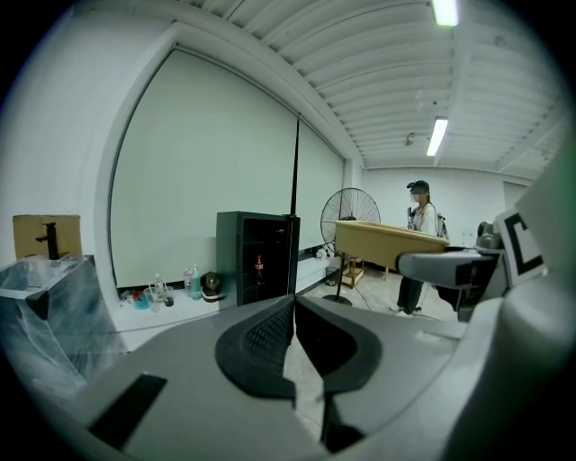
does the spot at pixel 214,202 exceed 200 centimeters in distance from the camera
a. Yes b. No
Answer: b
